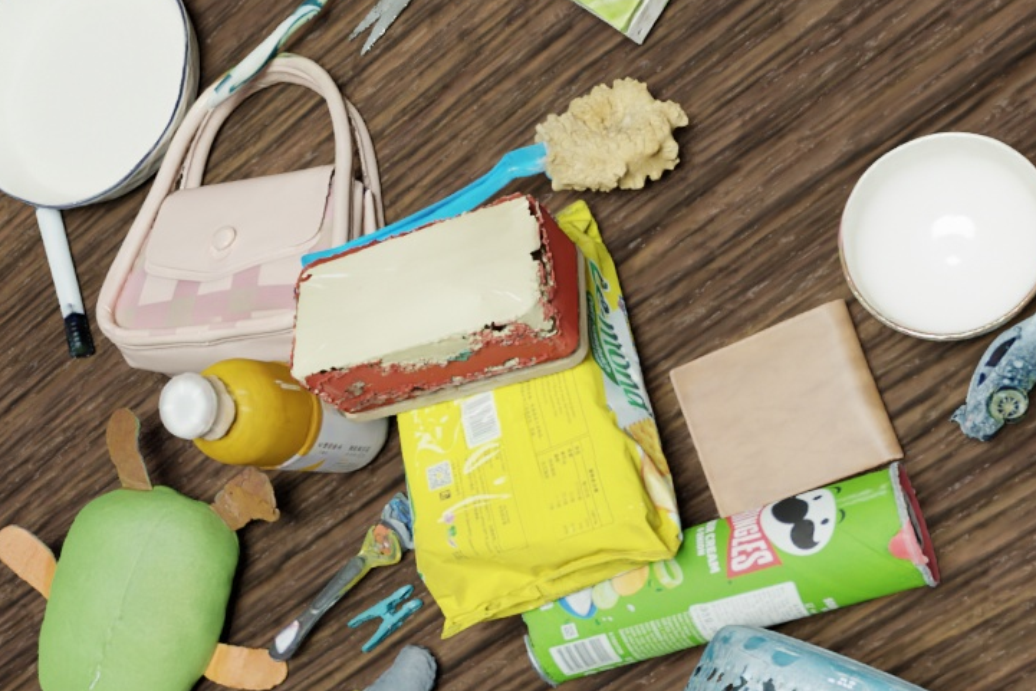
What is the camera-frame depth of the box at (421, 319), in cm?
75.9
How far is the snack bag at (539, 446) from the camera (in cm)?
79.6
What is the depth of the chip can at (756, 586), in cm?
76.7
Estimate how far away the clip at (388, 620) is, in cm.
88.1
